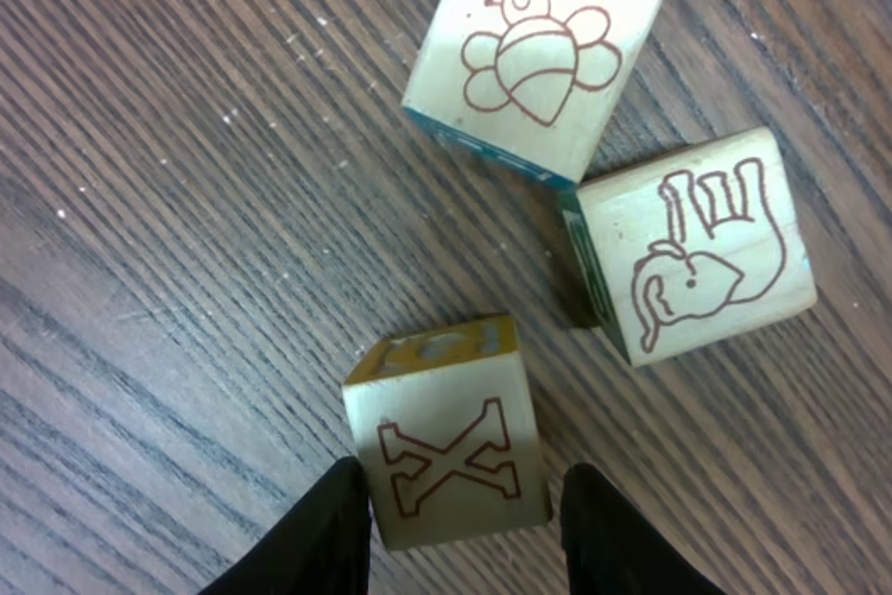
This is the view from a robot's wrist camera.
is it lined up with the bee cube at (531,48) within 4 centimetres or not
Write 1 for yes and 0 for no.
0

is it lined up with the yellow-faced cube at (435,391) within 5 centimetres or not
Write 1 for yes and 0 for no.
1

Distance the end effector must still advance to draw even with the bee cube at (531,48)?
around 1.4 centimetres

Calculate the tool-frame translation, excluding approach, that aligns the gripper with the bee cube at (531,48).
right: 0.8 centimetres; up: 7.0 centimetres

